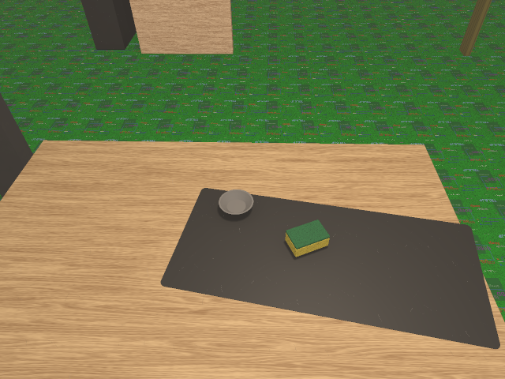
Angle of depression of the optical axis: 44°
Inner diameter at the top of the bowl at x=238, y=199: 0.079 metres
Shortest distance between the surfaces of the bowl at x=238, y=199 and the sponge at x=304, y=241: 0.114 metres
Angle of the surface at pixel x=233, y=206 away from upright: 89°
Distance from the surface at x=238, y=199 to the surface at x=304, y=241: 0.223 metres
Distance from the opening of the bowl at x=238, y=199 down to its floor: 0.017 metres
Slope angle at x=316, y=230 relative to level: 0°
